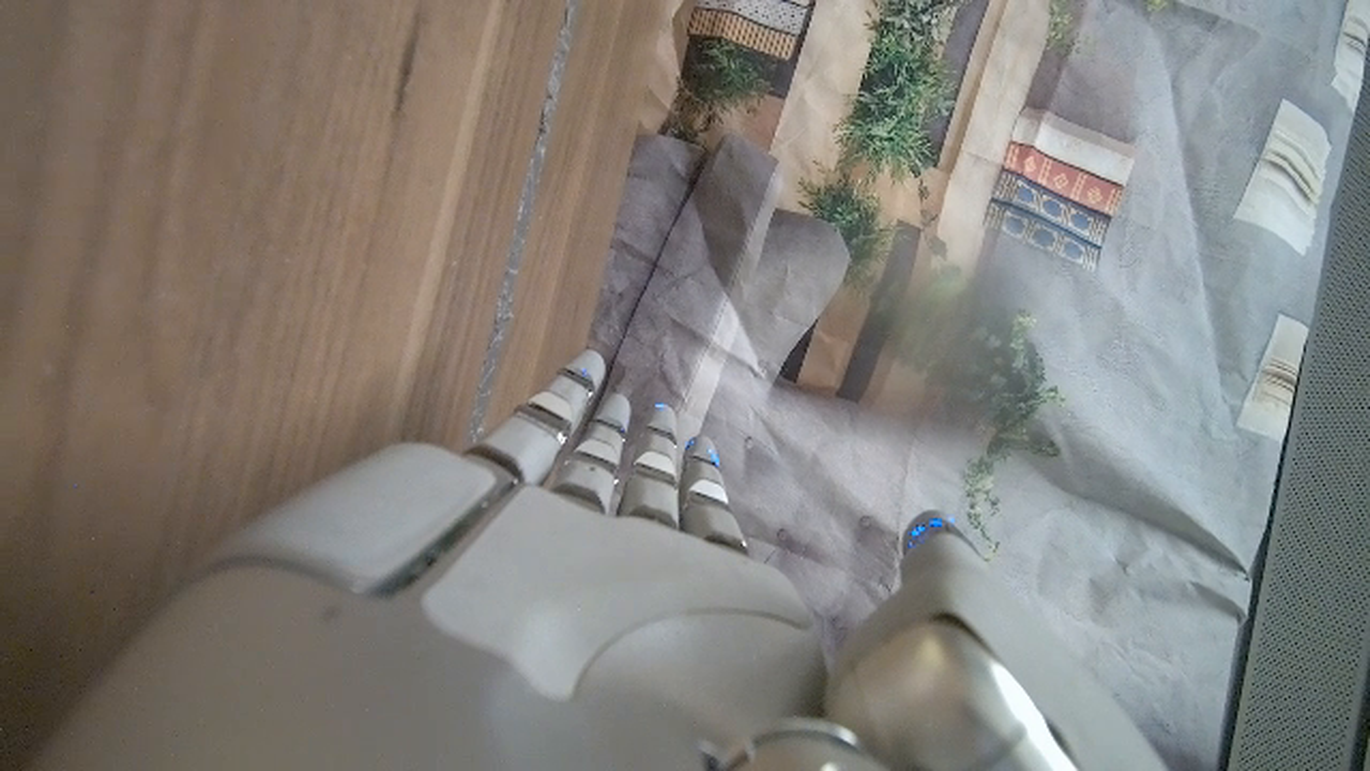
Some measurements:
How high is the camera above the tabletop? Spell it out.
ten centimetres

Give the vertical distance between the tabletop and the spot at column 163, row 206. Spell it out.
zero centimetres

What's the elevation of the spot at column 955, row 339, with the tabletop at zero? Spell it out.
thirty-nine centimetres

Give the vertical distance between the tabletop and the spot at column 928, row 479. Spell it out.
forty-two centimetres

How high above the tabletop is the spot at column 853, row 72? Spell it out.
twenty-two centimetres

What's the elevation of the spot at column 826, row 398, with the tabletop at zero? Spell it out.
twenty-eight centimetres

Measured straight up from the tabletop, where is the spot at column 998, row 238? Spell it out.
forty-two centimetres

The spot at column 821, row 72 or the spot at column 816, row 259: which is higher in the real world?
the spot at column 816, row 259

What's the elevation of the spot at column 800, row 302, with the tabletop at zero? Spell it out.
twenty-two centimetres

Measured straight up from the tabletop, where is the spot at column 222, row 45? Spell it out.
zero centimetres

